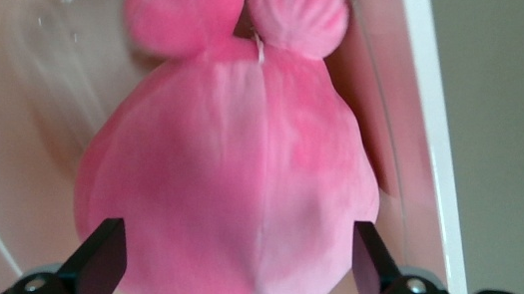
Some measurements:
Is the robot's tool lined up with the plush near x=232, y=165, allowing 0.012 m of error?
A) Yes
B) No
B)
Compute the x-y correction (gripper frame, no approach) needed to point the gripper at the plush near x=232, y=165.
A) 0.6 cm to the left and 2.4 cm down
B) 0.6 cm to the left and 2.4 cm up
B)
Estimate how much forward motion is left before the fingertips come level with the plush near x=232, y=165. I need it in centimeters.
1.4 cm
